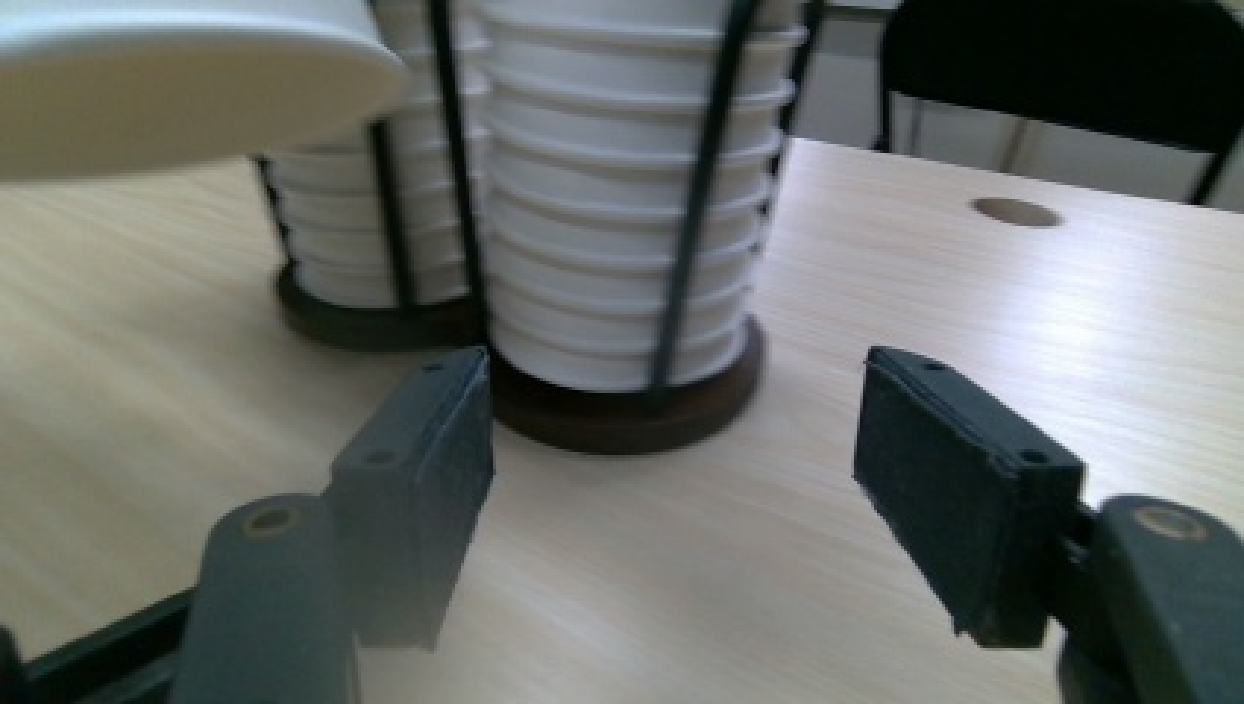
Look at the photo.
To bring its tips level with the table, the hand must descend 2.5 in.
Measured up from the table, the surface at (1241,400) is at 0.0 in.
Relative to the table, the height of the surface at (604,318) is 1.6 in.
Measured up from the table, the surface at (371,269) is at 1.1 in.
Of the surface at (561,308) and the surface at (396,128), the surface at (396,128) is higher.
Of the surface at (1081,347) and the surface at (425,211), the surface at (1081,347) is lower.
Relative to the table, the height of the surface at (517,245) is 2.3 in.
